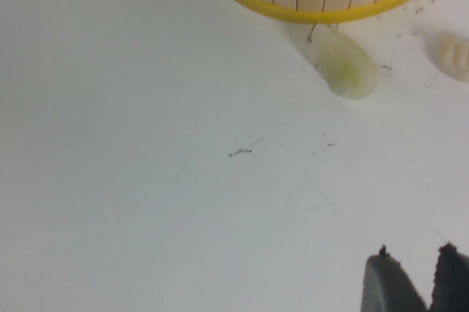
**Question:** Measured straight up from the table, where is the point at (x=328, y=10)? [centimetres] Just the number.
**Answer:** 1.6

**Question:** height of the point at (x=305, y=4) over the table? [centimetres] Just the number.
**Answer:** 2.4

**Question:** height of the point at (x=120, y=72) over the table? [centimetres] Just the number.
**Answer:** 0.0

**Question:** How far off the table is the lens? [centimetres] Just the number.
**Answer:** 34.6

